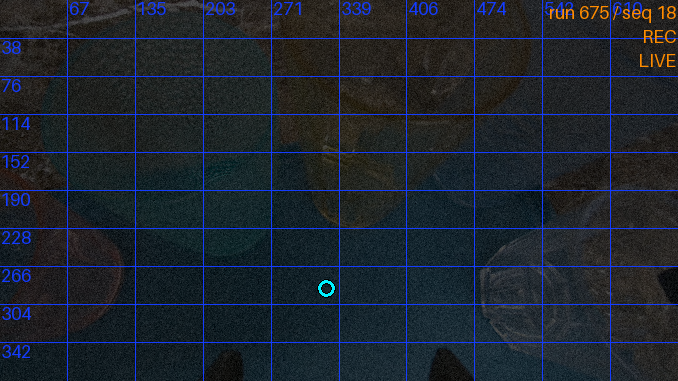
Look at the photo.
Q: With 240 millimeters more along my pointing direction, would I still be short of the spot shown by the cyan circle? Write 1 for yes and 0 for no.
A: 0
